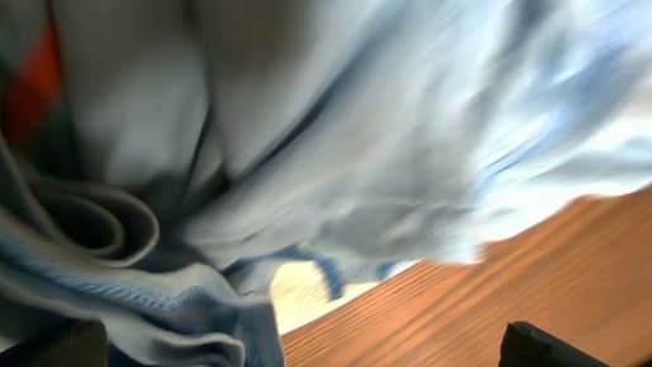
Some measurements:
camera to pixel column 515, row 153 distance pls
134 millimetres

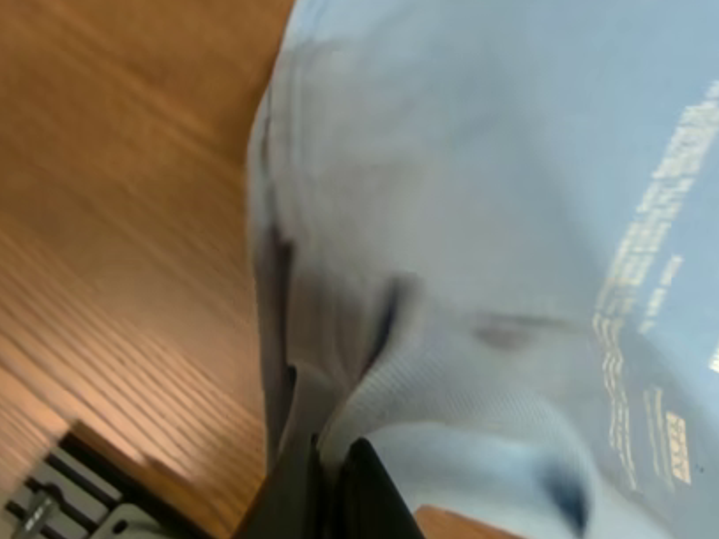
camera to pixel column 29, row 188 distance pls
331 millimetres

